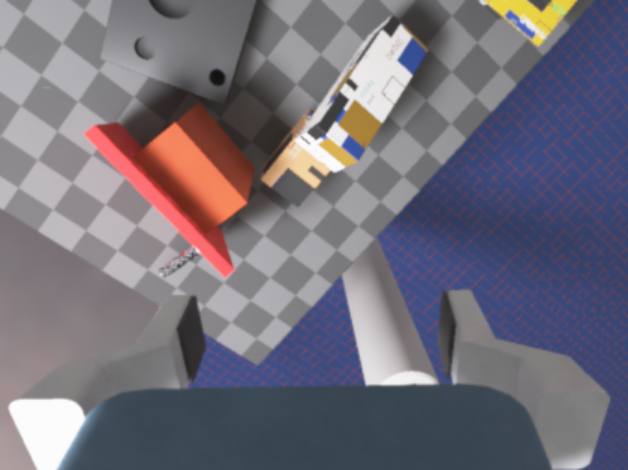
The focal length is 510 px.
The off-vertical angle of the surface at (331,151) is 33 degrees.
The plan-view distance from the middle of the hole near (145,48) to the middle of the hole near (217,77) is 6.2 centimeters.
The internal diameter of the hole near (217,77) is 1.5 centimeters.
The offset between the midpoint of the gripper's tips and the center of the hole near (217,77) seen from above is 8.0 centimeters.
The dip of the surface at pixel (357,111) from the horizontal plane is 32 degrees.
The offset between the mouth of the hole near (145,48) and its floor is 0.9 centimeters.
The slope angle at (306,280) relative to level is 0 degrees.
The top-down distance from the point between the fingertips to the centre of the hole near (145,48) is 14.2 centimeters.
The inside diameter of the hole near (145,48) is 1.8 centimeters.
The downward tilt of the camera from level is 68 degrees.
